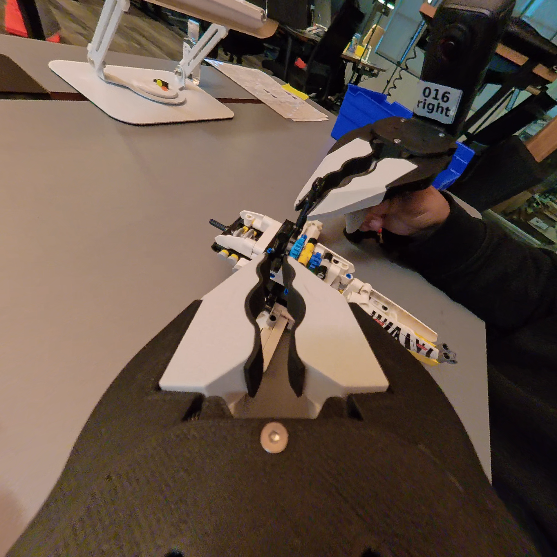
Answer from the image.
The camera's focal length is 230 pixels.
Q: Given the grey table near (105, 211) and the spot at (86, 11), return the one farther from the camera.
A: I think the spot at (86, 11).
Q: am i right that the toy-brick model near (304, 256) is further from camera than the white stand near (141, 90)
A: no
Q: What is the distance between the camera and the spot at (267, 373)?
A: Looks like 17.3 centimeters.
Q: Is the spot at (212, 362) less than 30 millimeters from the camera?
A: no
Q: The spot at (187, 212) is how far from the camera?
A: Roughly 24.5 centimeters from the viewpoint.
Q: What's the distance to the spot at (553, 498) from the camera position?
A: The camera is 17.6 centimeters from the spot at (553, 498).
